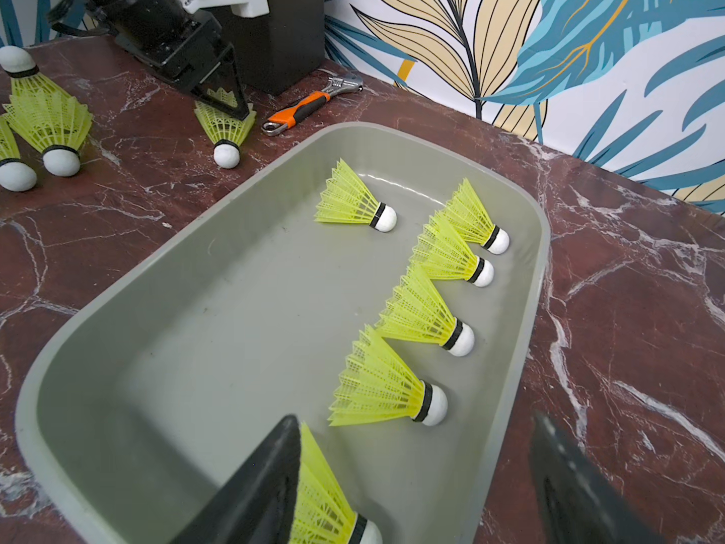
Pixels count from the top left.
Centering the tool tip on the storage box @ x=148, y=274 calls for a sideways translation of 18.6 cm to the left.
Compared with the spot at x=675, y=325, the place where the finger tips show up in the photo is lower.
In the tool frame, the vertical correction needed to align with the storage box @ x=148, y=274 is 3.9 cm down.
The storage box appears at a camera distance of 23.6 cm.
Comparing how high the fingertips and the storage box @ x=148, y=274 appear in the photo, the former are lower.
